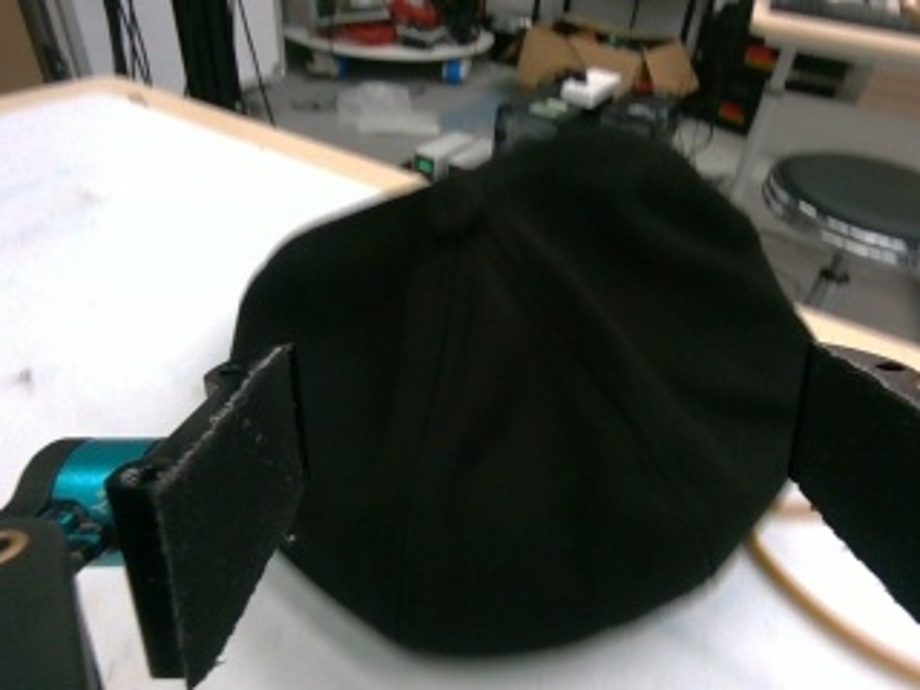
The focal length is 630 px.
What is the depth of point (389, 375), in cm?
19.5
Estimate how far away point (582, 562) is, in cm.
17.4
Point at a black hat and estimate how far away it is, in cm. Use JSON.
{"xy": [536, 317], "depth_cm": 18.2}
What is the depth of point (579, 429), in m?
0.174
